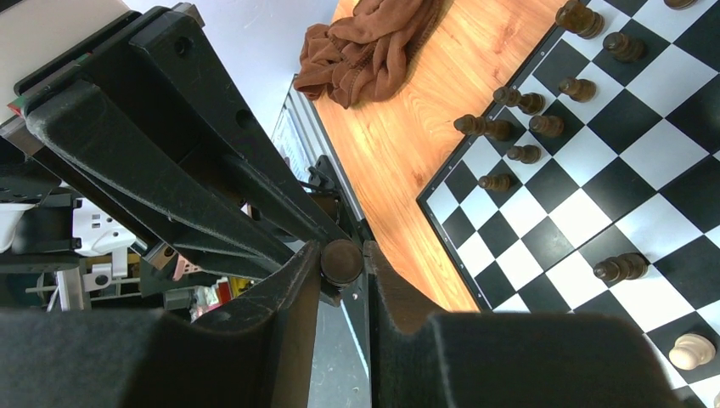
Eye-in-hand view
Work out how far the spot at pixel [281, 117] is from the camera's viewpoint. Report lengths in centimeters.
77.4

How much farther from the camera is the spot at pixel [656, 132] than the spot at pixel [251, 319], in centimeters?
15.3

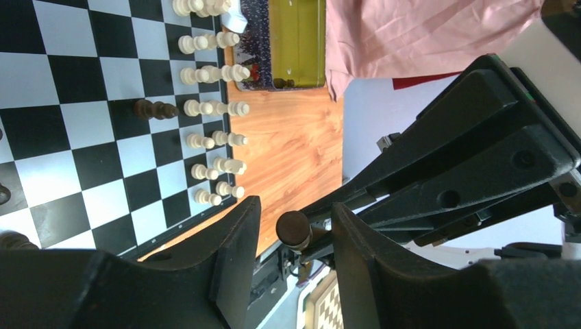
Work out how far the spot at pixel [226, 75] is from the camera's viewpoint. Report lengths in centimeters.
29.1

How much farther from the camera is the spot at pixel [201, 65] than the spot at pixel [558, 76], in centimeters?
18.4

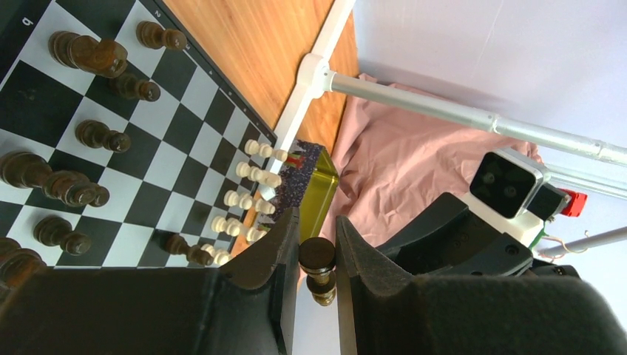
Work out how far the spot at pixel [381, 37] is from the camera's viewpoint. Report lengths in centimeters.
63.2

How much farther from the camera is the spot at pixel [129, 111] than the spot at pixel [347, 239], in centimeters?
9.2

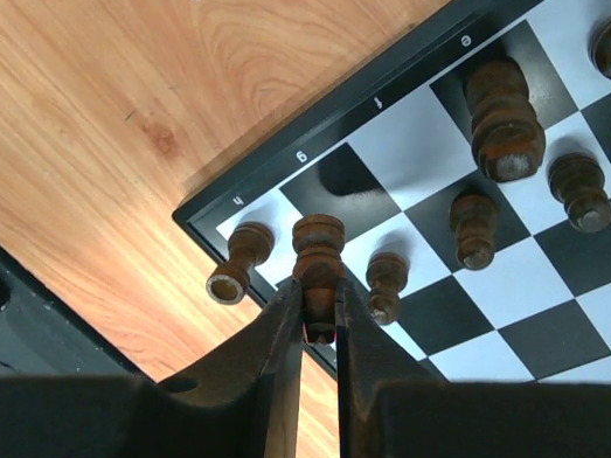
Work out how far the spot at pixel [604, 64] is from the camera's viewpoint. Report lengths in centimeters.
12.6

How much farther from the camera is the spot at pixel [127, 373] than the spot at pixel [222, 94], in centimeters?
10.5

